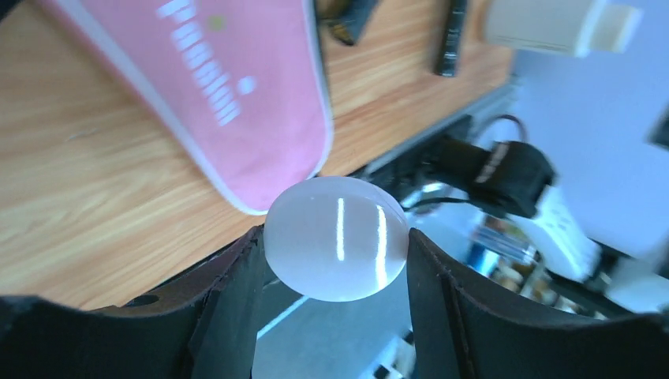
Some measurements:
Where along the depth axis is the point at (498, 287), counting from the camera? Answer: Roughly 7.9 centimeters from the viewpoint.
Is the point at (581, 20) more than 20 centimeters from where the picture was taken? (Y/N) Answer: Y.
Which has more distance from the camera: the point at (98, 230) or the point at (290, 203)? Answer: The more distant is the point at (98, 230).
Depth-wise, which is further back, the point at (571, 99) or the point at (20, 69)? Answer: I'd go with the point at (571, 99).
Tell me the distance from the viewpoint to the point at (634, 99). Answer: I'd say 54.9 centimeters.
